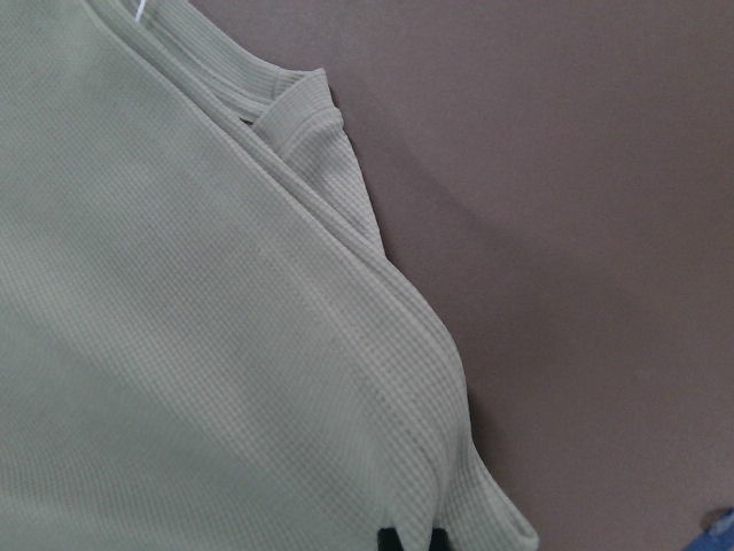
> nearer the camera? pixel (229, 432) or pixel (115, 26)
Pixel (229, 432)
